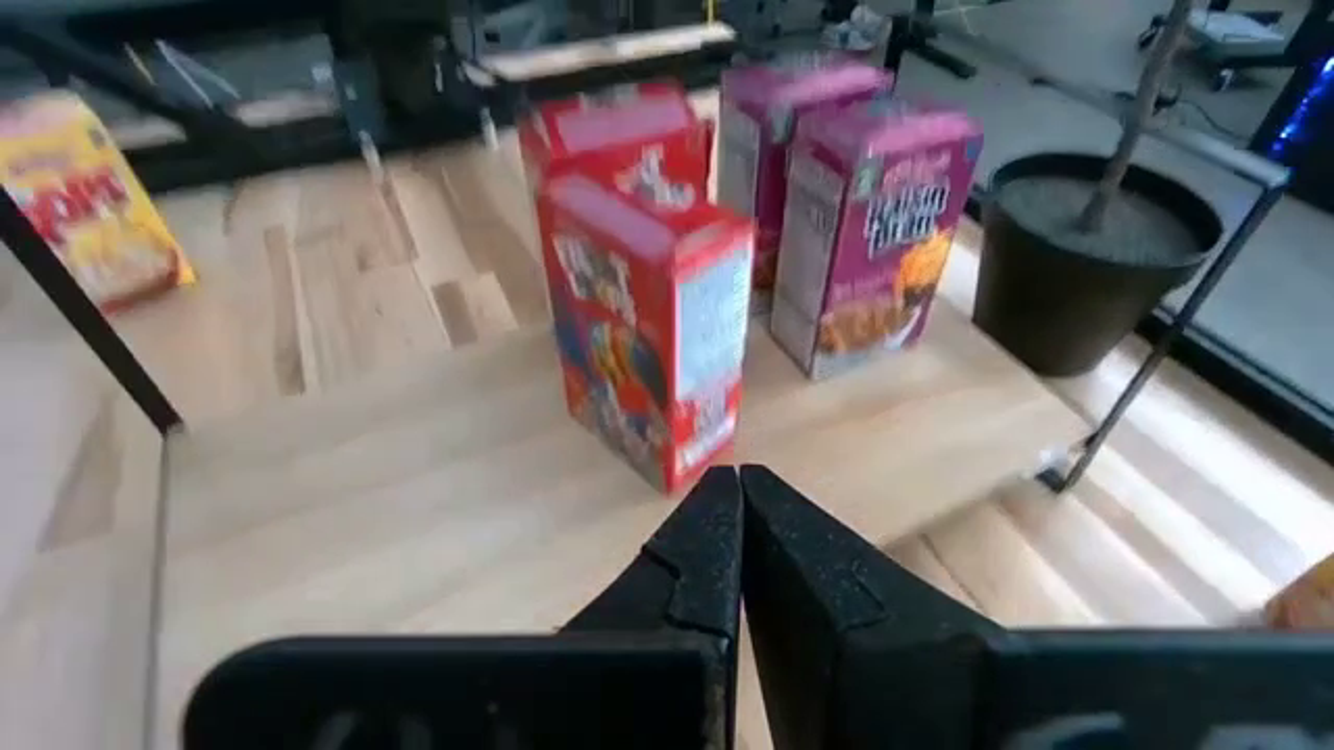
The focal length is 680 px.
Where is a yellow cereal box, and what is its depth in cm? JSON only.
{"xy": [71, 184], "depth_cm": 40.5}
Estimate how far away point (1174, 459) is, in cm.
37.3
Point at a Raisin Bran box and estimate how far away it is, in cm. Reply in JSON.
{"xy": [886, 153], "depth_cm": 26.9}
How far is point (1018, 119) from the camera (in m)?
2.43
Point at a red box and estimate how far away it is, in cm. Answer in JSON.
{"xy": [647, 251], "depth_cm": 22.2}
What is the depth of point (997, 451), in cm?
31.7
